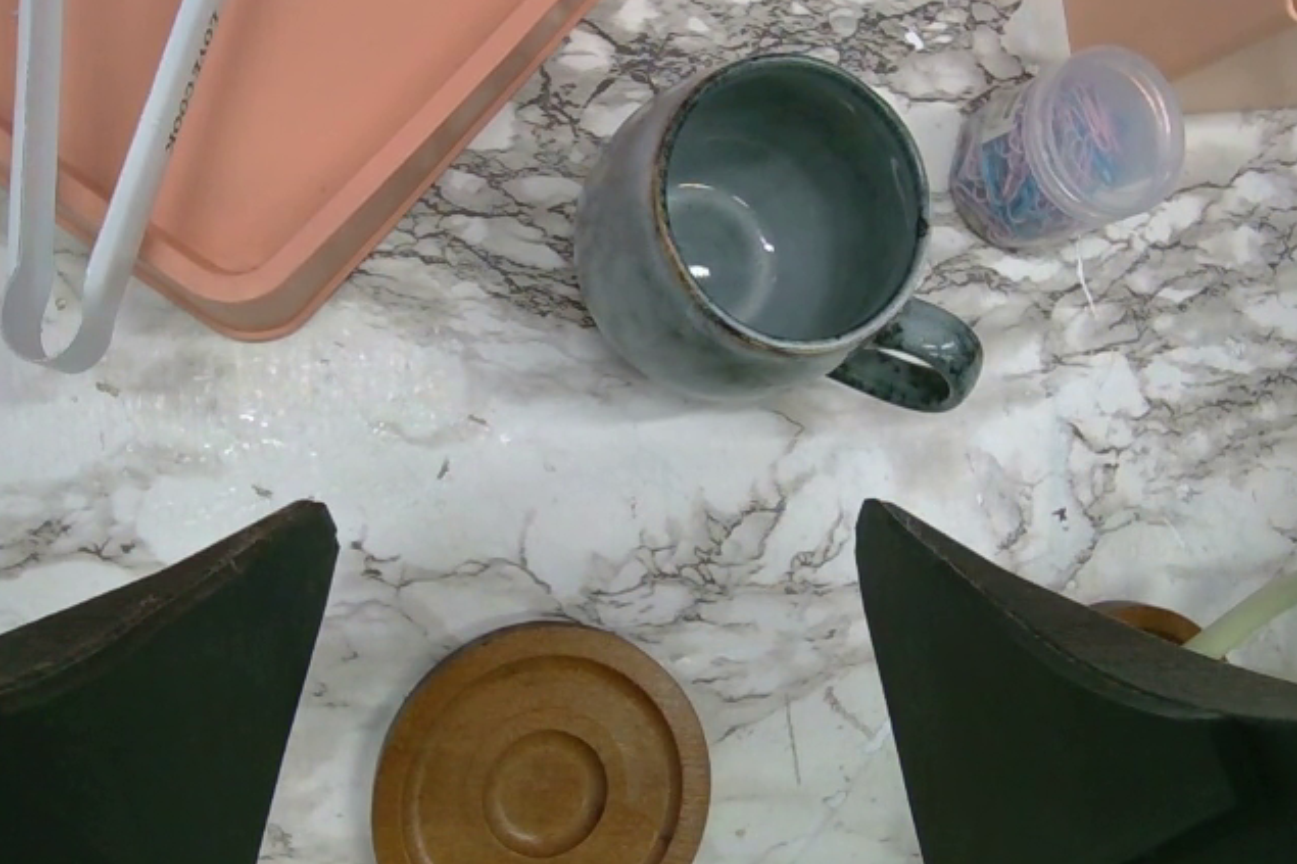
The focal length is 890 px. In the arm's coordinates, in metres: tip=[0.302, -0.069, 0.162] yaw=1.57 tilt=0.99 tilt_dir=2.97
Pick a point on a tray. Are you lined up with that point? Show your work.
Tray: at (401, 9)
Where the gripper would land if lowered straight down: (494, 507)
Offset right in the image ≈ -0.034 m
Offset up in the image ≈ 0.154 m
Image right, in the arm's axes = (cos(yaw), sin(yaw)) = (cos(1.57), sin(1.57)) = (0.001, 1.000)
Image up, in the arm's axes = (-sin(yaw), cos(yaw)) = (-1.000, 0.001)
Move = offset right · image right + offset up · image up = -0.034 · (0.001, 1.000) + 0.154 · (-1.000, 0.001) = (-0.154, -0.034) m
New position = tip + move = (0.302, -0.069) + (-0.154, -0.034) = (0.148, -0.103) m
Distance to move = √((-0.154)² + (-0.034)²) = 0.158 m
Lined up (within 0.02 m)? 0.158 ≥ 0.02, so no
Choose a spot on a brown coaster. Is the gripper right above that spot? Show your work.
Brown coaster: at (546, 760)
Where the gripper would land if lowered straight down: (494, 507)
Offset right in the image ≈ 0.017 m
Offset up in the image ≈ -0.082 m
Image right, in the arm's axes = (cos(yaw), sin(yaw)) = (cos(1.57), sin(1.57)) = (0.001, 1.000)
Image up, in the arm's axes = (-sin(yaw), cos(yaw)) = (-1.000, 0.001)
Move = offset right · image right + offset up · image up = 0.017 · (0.001, 1.000) + (-0.082) · (-1.000, 0.001) = (0.082, 0.017) m
New position = tip + move = (0.302, -0.069) + (0.082, 0.017) = (0.384, -0.052) m
Distance to move = √(0.082² + 0.017²) = 0.084 m
Lined up (within 0.02 m)? 0.084 ≥ 0.02, so no
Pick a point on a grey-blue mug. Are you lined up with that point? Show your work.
Grey-blue mug: at (750, 233)
Where the gripper would land if lowered straight down: (494, 507)
Offset right in the image ≈ 0.086 m
Offset up in the image ≈ 0.095 m
Image right, in the arm's axes = (cos(yaw), sin(yaw)) = (cos(1.57), sin(1.57)) = (0.001, 1.000)
Image up, in the arm's axes = (-sin(yaw), cos(yaw)) = (-1.000, 0.001)
Move = offset right · image right + offset up · image up = 0.086 · (0.001, 1.000) + 0.095 · (-1.000, 0.001) = (-0.095, 0.086) m
New position = tip + move = (0.302, -0.069) + (-0.095, 0.086) = (0.207, 0.017) m
Distance to move = √((-0.095)² + 0.086²) = 0.128 m
Lined up (within 0.02 m)? 0.128 ≥ 0.02, so no
